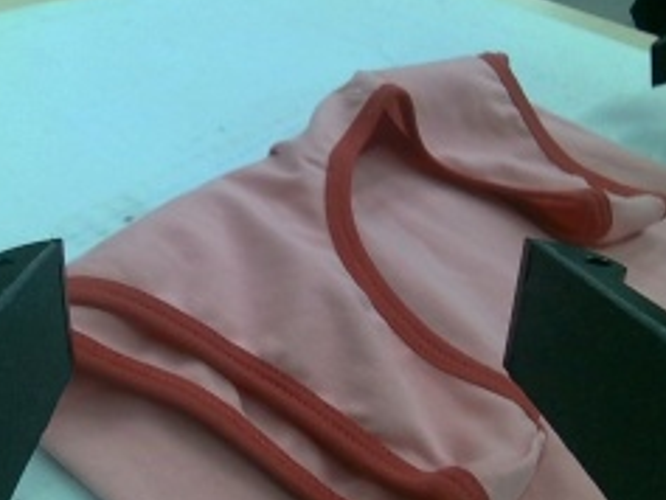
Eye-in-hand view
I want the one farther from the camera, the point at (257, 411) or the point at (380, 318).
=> point at (380, 318)
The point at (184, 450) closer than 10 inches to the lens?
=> yes
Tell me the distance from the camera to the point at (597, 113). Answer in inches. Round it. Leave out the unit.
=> 16
